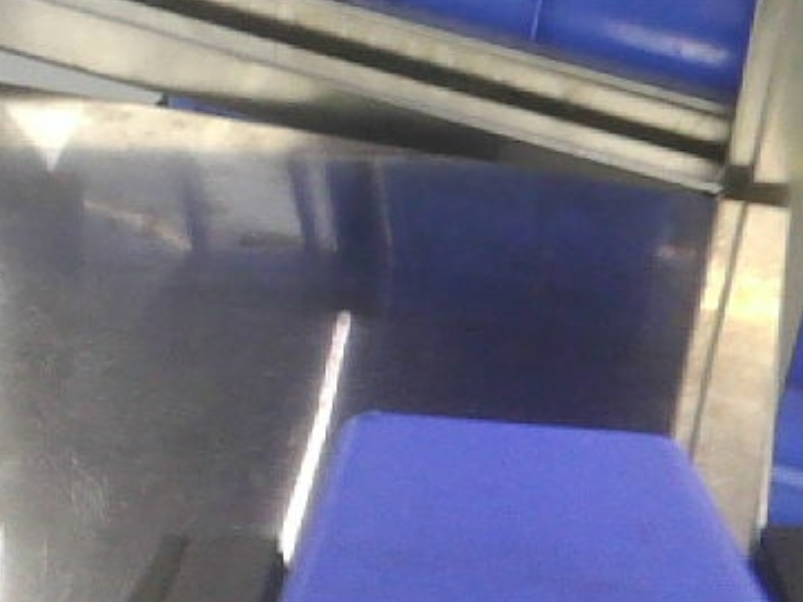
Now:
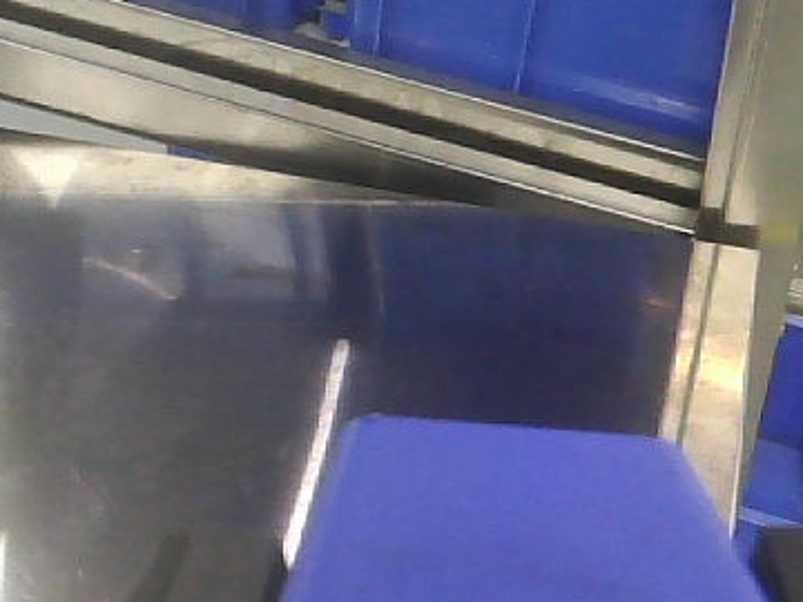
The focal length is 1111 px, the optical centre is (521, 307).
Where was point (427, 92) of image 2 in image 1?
[438, 39]
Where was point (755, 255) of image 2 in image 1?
[784, 216]
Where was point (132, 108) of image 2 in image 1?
[129, 58]
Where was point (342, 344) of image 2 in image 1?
[348, 317]
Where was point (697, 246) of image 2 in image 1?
[722, 206]
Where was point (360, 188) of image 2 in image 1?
[367, 144]
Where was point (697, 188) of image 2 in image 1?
[724, 142]
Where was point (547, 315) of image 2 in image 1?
[566, 283]
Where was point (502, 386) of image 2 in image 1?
[520, 363]
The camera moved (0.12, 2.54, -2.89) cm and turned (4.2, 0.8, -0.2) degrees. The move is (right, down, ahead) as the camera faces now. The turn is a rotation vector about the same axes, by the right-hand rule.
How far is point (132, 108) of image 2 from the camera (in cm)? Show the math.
Same point in image 1: (129, 58)
Lens distortion: small
With the camera's turn undone = (129, 58) rotated by (-4.2, -0.8, 0.2) degrees = (118, 140)
Disparity in y = 140 - 108 = 32 px
Pixels from centre = 140 - 307 = -167 px
Depth = (focal length × move down - pixels from centre × move ahead) / disparity = (1111 × 2.54 - (-167) × (-2.89)) / 32 = (2821.94 - 482.63) / 32 = 2339.31 / 32 = 73.1 cm
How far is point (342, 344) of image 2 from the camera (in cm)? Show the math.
Same point in image 1: (348, 317)
Lens distortion: small
With the camera's turn undone = (348, 317) rotated by (-4.2, -0.8, 0.2) degrees = (331, 398)
Disparity in y = 398 - 344 = 54 px
Pixels from centre = 398 - 307 = 91 px
Depth = (focal length × move down - pixels from centre × move ahead) / disparity = (1111 × 2.54 - 91 × (-2.89)) / 54 = (2821.94 - (-262.99)) / 54 = 3084.93 / 54 = 57.1 cm
